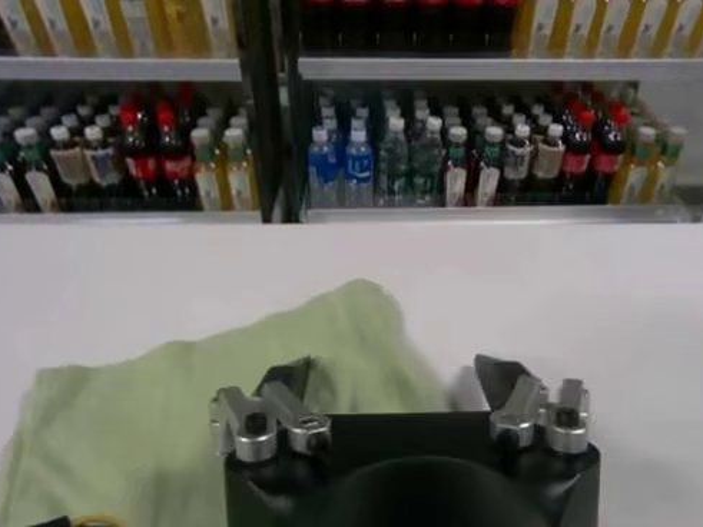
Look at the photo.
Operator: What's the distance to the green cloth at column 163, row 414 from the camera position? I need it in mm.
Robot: 220 millimeters
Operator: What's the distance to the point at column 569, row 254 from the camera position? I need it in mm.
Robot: 311 millimeters
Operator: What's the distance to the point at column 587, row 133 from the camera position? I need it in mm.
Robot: 1006 millimeters
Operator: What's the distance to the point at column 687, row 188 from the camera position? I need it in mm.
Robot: 1043 millimeters
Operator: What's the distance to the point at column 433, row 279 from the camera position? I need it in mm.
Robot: 292 millimeters
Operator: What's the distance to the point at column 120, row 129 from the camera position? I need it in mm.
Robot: 1045 millimeters
